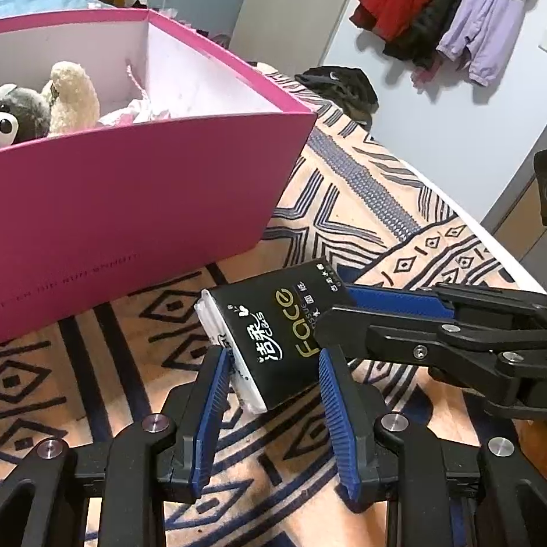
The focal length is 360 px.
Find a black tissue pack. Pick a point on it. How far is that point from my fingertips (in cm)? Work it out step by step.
Where the fingertips would meet: pixel (275, 357), depth ≈ 13.1 cm
Black tissue pack: pixel (273, 329), depth ≈ 12.3 cm
Forward = object depth − fingertip depth = 12.3 − 13.1 = -0.8 cm
Right of the fingertips ≈ 0.0 cm
Down from the fingertips ≈ -1.2 cm
Total distance = √(forward² + right² + down²) = √((-0.8)² + 0.0² + (-1.2)²) = 1.4 cm
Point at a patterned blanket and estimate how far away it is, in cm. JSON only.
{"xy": [0, 443], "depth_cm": 10.8}
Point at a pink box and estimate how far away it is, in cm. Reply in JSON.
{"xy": [40, 227], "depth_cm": 11.5}
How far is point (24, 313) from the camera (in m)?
0.138
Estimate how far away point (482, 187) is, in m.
1.258
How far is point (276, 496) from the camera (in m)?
0.140
